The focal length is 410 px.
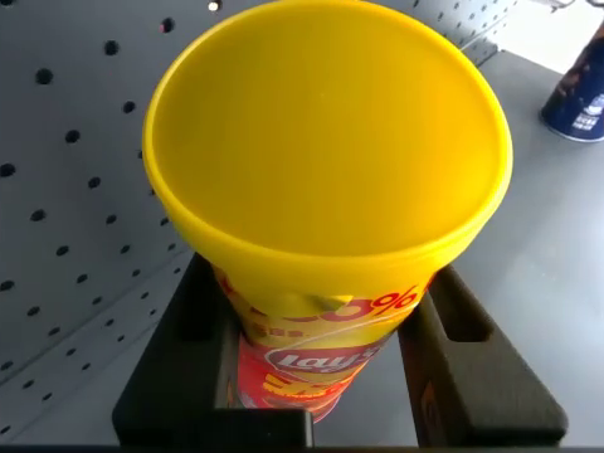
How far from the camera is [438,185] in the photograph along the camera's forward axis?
0.206 feet

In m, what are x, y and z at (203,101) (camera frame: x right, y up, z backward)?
(-0.016, 0.021, -0.067)

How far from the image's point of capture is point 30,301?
19.4 cm

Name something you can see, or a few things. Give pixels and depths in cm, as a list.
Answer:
- gripped chip can (329, 189): 6.1 cm

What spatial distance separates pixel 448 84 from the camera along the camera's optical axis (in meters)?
0.072

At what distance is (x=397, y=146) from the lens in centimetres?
6.6

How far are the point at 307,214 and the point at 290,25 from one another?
39mm

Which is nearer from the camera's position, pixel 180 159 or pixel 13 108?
pixel 180 159

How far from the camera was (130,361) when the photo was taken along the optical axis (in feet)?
0.857

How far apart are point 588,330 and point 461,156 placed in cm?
28.8

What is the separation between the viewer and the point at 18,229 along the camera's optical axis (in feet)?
0.557

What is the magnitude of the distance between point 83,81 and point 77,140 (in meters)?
0.026

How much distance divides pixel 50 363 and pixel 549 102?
0.482 m

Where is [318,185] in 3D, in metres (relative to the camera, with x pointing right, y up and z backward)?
(0.002, 0.006, -0.061)

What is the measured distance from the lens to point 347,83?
0.231 feet

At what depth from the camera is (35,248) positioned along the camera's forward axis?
0.181m

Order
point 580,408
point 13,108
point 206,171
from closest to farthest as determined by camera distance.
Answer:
1. point 206,171
2. point 13,108
3. point 580,408

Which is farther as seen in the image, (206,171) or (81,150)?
(81,150)
